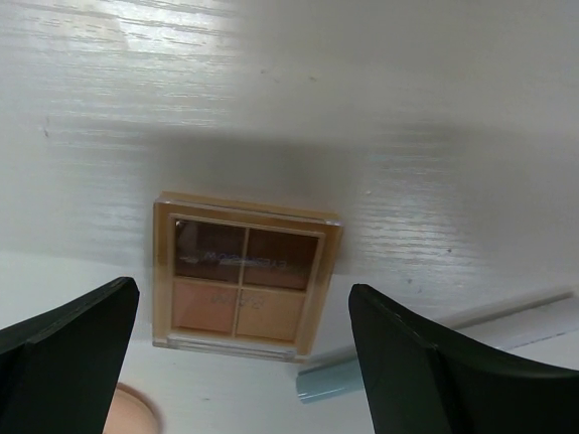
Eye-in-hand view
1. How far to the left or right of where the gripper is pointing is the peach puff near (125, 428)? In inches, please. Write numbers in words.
two inches to the left
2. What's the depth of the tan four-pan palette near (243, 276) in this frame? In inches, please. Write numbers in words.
six inches
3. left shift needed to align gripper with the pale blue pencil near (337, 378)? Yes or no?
no
